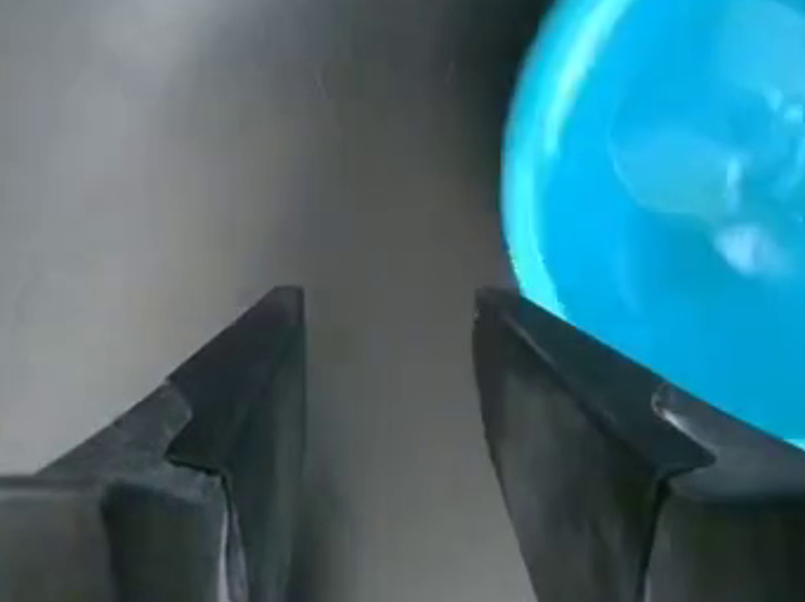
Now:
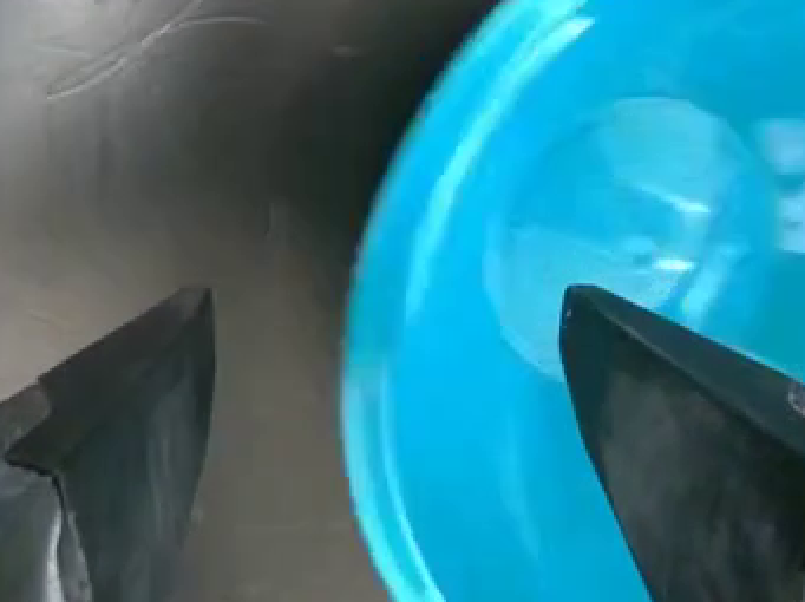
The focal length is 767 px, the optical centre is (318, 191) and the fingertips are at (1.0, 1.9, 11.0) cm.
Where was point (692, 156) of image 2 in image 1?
[784, 52]
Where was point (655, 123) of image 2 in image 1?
[757, 26]
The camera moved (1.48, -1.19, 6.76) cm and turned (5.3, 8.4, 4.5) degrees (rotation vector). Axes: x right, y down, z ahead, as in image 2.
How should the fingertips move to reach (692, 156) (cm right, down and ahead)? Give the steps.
Match in image 1: (784, 52)
Lens distortion: small
Without the rotation = (784, 52) rotated by (-5.3, -8.4, -4.5) degrees = (628, 103)
Shift in x = 628 - 692 = -64 px
Pixels from centre = 628 - 318 = 310 px
Depth = (focal length × move right - pixels from centre × move ahead) / shift = (767 × 1.48 - 310 × 6.76) / (-64) = (1135.16 - 2095.6) / (-64) = -960.44 / (-64) = 15.0 cm
Right of the camera = (x - centre x) × depth / focal length = (692 - 318) × 15.0 / 767 = 7.3 cm
Down from the camera = (y - centre y) × depth / focal length = (156 - 191) × 15.0 / 767 = -0.7 cm
Offset = (right, down, depth) - fingertips = (7.3, -0.7, 15.0) - (1.0, 1.9, 11.0) = (6.3, -2.6, 4.0) cm
Between the fingers? no
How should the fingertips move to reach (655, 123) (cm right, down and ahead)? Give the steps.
Match in image 1: (757, 26)
Lens distortion: small
Without the rotation = (757, 26) rotated by (-5.3, -8.4, -4.5) degrees = (603, 81)
Shift in x = 603 - 655 = -52 px
Pixels from centre = 603 - 318 = 285 px
Depth = (focal length × move right - pixels from centre × move ahead) / shift = (767 × 1.48 - 285 × 6.76) / (-52) = (1135.16 - 1926.6) / (-52) = -791.44 / (-52) = 15.2 cm
Right of the camera = (x - centre x) × depth / focal length = (655 - 318) × 15.2 / 767 = 6.7 cm
Down from the camera = (y - centre y) × depth / focal length = (123 - 191) × 15.2 / 767 = -1.3 cm
Offset = (right, down, depth) - fingertips = (6.7, -1.3, 15.2) - (1.0, 1.9, 11.0) = (5.7, -3.2, 4.2) cm
Between the fingers? no
